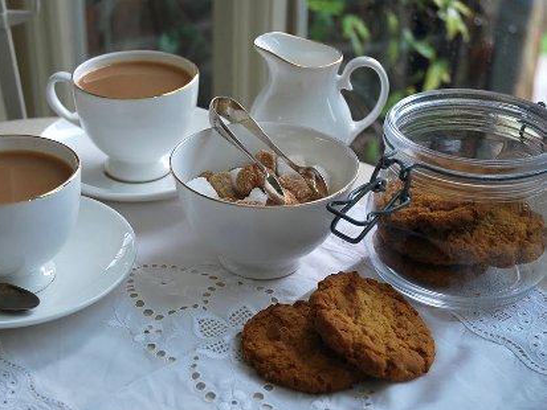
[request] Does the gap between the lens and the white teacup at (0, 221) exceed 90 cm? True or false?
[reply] false
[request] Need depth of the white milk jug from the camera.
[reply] 81 cm
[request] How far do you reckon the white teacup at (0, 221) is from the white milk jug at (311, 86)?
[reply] 25 cm
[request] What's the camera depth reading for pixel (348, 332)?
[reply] 65 cm
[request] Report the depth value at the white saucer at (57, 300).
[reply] 70 cm
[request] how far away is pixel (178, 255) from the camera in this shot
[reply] 76 cm
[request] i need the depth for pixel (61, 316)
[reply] 69 cm
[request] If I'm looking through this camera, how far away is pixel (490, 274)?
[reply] 71 cm
